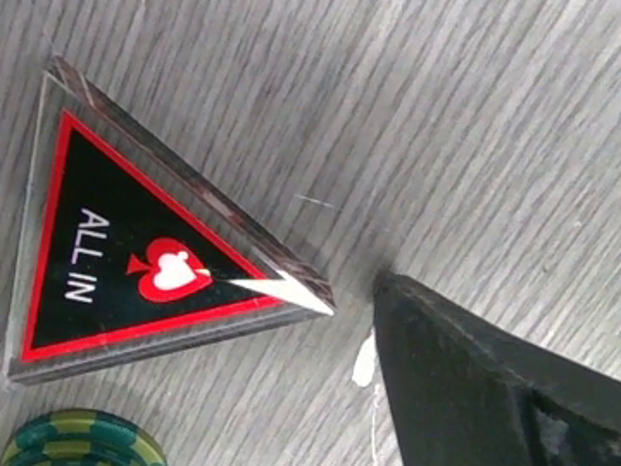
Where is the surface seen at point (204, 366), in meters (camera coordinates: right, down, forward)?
(-0.024, 0.029, 0.162)

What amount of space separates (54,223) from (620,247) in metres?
0.11

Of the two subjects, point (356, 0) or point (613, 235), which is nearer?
point (356, 0)

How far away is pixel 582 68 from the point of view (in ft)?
0.46

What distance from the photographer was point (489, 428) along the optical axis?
102mm

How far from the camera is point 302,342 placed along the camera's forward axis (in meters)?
0.16

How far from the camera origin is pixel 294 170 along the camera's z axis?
0.14m

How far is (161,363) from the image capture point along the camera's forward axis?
16.0 centimetres

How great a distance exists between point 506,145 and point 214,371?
75 mm

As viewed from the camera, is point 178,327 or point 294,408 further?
point 294,408

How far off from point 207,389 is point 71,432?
32 mm

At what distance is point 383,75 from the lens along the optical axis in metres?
0.13

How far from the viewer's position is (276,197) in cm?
14.3

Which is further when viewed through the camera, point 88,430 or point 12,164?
point 88,430

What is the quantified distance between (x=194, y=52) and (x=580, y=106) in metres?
0.07

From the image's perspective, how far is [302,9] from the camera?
126 millimetres

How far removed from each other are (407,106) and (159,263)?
0.176 feet

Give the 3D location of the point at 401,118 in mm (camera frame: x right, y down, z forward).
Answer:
(16, -21, 139)

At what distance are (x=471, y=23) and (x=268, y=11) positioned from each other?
0.04 metres

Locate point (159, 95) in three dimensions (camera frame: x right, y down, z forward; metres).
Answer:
(-0.027, -0.024, 0.130)

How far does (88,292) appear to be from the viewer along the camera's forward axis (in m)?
0.14
